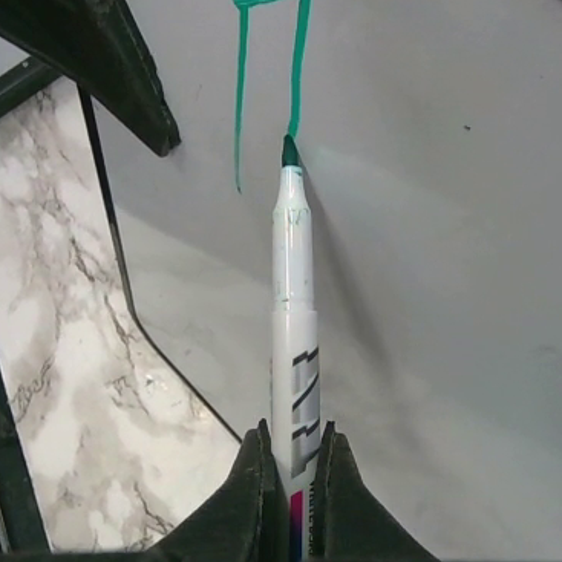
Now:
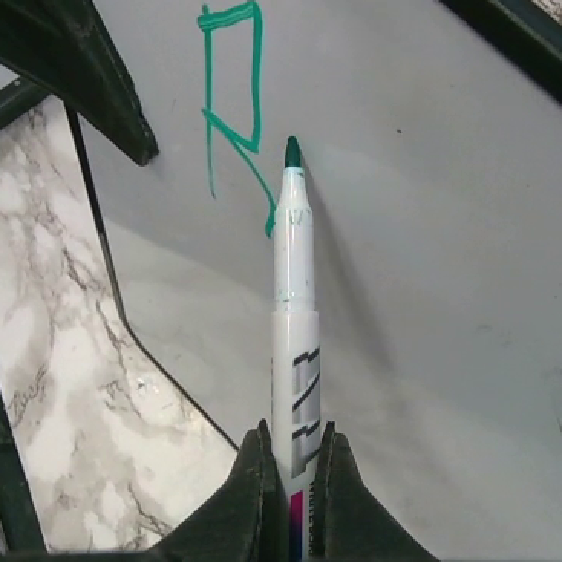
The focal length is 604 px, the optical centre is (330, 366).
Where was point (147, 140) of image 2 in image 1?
[169, 128]
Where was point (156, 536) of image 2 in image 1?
[160, 536]
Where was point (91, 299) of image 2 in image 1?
[99, 291]
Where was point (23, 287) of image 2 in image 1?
[29, 277]
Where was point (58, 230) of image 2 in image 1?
[66, 219]
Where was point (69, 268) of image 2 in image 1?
[77, 259]
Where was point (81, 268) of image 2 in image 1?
[89, 259]
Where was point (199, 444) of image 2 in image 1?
[209, 444]
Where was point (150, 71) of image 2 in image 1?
[175, 53]
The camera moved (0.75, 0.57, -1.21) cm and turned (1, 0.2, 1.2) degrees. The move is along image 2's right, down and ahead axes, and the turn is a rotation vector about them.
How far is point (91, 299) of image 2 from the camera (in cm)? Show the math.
Match in image 1: (99, 291)
Lens distortion: small
With the camera's turn undone = (99, 291) rotated by (-1, -0.2, -1.2) degrees = (96, 306)
Shift in y = 306 - 299 = 7 px, too small to triangulate
Depth ≈ 36.8 cm
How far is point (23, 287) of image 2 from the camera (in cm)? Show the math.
Match in image 1: (29, 277)
Lens distortion: small
With the camera's turn undone = (29, 277) rotated by (-1, -0.2, -1.2) degrees = (25, 294)
Shift in y = 294 - 287 = 7 px, too small to triangulate
Depth ≈ 37.3 cm
